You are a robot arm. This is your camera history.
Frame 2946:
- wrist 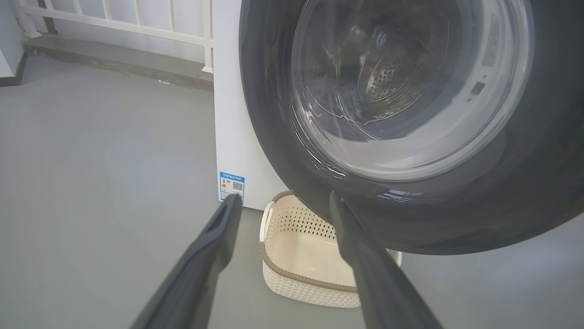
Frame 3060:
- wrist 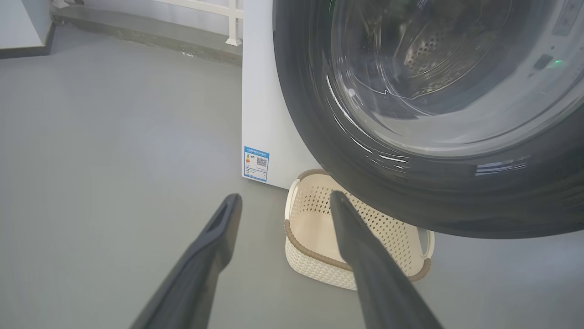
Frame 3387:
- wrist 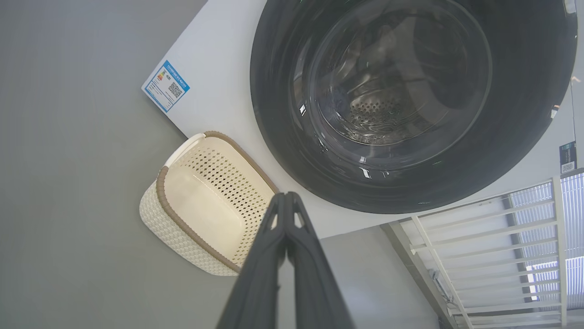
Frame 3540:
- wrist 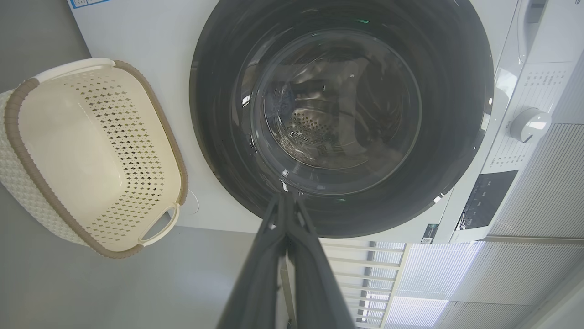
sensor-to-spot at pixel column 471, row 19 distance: 25.9 cm.
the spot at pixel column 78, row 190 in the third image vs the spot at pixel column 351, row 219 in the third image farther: The spot at pixel column 351, row 219 in the third image.
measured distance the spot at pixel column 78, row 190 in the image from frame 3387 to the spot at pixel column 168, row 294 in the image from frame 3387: 23.5 cm.
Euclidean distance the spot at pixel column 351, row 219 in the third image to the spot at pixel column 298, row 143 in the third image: 26.1 cm.
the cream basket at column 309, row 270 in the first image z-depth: 54.6 cm.
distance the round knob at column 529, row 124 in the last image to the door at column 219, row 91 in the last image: 48.8 cm.
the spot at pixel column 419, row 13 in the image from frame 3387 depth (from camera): 31.8 cm.
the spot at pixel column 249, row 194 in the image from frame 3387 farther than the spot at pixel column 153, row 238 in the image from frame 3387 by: 15.2 cm.
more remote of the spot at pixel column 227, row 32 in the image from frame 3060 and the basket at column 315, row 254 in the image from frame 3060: The spot at pixel column 227, row 32 in the image from frame 3060.
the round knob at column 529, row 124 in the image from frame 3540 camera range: 33.3 cm.
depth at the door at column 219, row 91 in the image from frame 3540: 35.6 cm.
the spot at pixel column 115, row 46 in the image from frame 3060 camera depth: 117.5 cm.
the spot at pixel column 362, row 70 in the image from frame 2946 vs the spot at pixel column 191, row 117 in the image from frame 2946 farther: The spot at pixel column 191, row 117 in the image from frame 2946.
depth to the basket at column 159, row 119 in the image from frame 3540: 42.7 cm.
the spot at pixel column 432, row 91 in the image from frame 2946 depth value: 41.8 cm.
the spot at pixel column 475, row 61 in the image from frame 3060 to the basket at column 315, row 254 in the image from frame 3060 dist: 41.5 cm.
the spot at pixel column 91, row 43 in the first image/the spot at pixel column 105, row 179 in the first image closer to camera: The spot at pixel column 105, row 179 in the first image.
